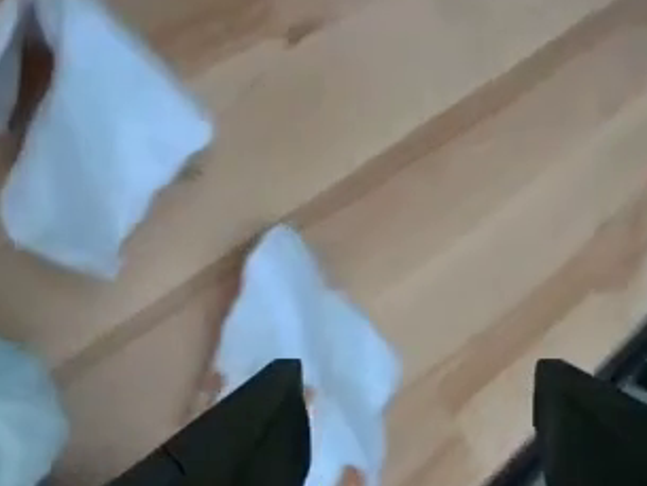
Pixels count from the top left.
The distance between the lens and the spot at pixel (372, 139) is 230 mm.
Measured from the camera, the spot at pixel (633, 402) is 84 mm away.
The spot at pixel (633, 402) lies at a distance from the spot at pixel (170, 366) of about 145 mm.
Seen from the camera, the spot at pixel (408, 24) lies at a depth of 234 mm.
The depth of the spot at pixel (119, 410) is 195 mm.
